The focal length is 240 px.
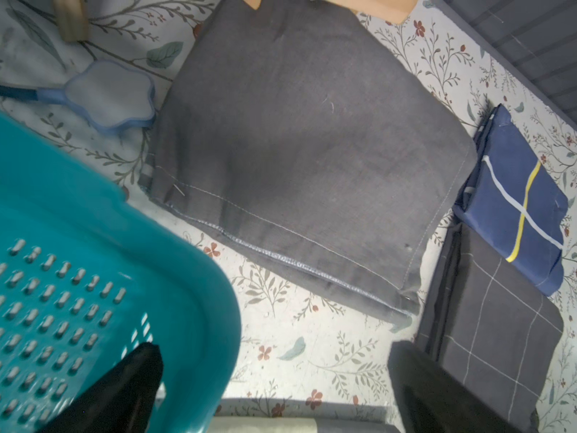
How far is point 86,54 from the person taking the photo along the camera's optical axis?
15.3cm

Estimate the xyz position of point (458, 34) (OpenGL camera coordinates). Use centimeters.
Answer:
(21.4, 21.6, -32.2)

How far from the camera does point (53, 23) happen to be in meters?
0.146

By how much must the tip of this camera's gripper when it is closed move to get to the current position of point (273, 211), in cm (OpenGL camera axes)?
(-0.5, 5.3, -7.8)

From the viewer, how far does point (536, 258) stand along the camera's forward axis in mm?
341

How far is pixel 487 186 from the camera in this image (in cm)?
30.5

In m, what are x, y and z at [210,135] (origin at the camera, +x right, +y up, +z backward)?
(-0.051, 0.049, -0.153)

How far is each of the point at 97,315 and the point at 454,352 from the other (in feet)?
1.080

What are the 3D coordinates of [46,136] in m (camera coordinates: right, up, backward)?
(-0.154, 0.047, -0.143)

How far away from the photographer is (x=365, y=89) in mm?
184

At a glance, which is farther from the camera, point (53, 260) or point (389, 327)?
point (389, 327)

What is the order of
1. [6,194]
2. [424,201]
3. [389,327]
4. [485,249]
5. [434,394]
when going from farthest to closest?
1. [485,249]
2. [389,327]
3. [424,201]
4. [6,194]
5. [434,394]

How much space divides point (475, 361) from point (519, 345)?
8.8 centimetres

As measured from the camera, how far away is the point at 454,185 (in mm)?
244

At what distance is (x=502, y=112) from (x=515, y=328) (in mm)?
254

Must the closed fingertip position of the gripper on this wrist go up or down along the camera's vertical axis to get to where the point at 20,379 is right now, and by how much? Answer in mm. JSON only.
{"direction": "down", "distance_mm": 40}

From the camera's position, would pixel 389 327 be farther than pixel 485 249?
No

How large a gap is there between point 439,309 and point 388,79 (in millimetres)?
226

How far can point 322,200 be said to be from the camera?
0.186m

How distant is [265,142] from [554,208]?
459mm

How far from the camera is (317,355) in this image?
0.222 metres

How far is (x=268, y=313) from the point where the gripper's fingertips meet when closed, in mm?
111

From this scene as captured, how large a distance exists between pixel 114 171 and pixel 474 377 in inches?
15.78

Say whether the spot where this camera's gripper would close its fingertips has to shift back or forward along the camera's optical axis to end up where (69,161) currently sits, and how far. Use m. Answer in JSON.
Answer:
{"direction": "back", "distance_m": 0.025}

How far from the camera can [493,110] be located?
33.3 centimetres

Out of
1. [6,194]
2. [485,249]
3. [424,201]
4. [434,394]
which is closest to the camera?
[434,394]

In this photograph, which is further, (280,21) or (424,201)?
(424,201)
